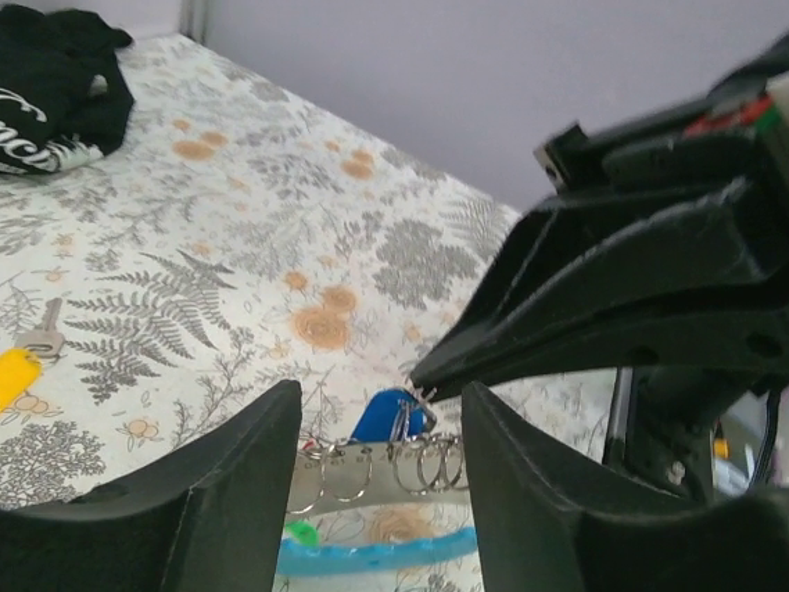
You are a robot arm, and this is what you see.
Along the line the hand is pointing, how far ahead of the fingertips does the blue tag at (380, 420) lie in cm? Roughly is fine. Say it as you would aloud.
two centimetres
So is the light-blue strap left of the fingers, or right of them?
left
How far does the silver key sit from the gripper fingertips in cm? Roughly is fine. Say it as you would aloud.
twenty-seven centimetres
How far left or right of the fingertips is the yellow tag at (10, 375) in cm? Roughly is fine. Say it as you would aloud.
twenty-one centimetres left
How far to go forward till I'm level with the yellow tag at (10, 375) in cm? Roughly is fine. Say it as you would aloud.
eight centimetres
